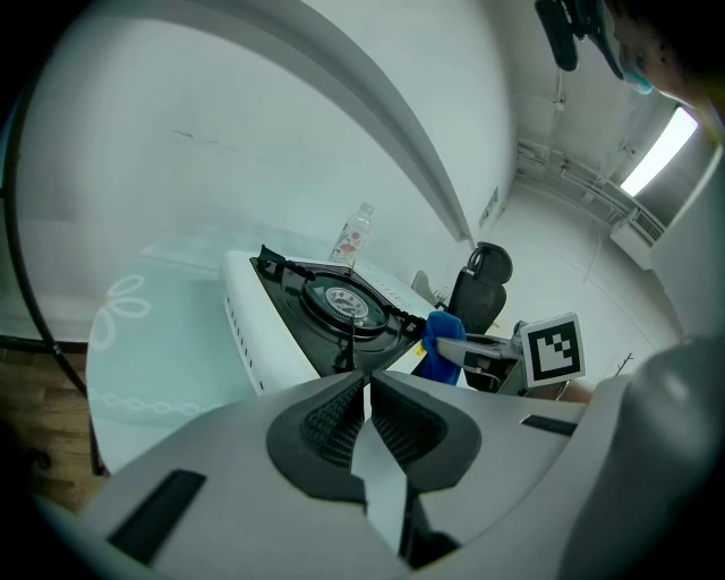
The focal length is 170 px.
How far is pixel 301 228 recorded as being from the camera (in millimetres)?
737

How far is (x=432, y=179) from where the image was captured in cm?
108.0

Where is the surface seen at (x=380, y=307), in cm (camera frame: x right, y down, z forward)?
(2.7, 3.0, 26.9)

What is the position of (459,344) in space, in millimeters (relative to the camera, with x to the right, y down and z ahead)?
(125, 74, 201)

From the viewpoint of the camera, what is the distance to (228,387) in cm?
13.2

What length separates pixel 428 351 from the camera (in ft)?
0.773

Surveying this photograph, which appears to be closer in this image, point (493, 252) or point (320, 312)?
point (320, 312)

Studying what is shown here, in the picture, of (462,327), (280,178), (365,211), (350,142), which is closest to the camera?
(462,327)

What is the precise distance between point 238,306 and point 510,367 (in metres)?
0.299

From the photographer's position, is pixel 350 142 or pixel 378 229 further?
pixel 378 229

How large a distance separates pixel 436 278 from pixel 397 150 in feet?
5.848

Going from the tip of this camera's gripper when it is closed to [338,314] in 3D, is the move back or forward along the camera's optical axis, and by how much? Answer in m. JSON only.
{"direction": "forward", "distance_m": 0.097}

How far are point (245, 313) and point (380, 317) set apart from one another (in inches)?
6.68

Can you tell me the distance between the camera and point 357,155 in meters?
0.679

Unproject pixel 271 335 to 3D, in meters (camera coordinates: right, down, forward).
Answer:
(-0.077, 0.039, 0.130)

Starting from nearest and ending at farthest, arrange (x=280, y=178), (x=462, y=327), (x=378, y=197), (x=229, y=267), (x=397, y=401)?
(x=397, y=401) < (x=229, y=267) < (x=462, y=327) < (x=280, y=178) < (x=378, y=197)

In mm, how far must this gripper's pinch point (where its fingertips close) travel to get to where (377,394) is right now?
20

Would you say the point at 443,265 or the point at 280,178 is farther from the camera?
the point at 443,265

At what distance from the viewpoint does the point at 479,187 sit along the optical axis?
134.3cm

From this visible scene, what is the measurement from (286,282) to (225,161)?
58.2 cm

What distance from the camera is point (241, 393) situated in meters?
0.135

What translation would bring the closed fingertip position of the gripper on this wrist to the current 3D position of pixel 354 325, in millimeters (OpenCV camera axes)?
(-18, -12, 79)

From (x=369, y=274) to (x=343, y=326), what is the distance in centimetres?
23.6

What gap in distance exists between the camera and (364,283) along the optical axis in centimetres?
33.5

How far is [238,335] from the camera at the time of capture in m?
0.144

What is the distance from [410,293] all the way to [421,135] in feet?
2.660

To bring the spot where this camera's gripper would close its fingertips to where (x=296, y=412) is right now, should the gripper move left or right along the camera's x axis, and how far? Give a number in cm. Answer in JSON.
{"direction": "left", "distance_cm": 3.6}
